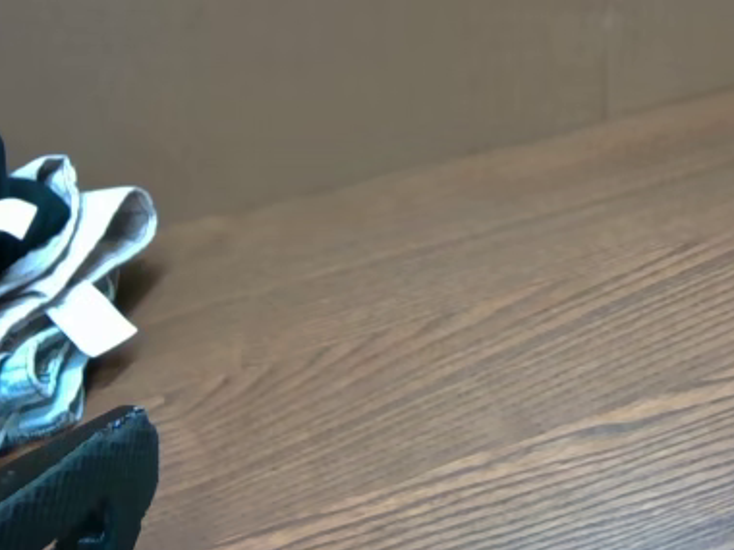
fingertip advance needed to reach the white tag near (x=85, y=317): 25.7 centimetres
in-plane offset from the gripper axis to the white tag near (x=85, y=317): Left 23.7 centimetres, down 15.6 centimetres
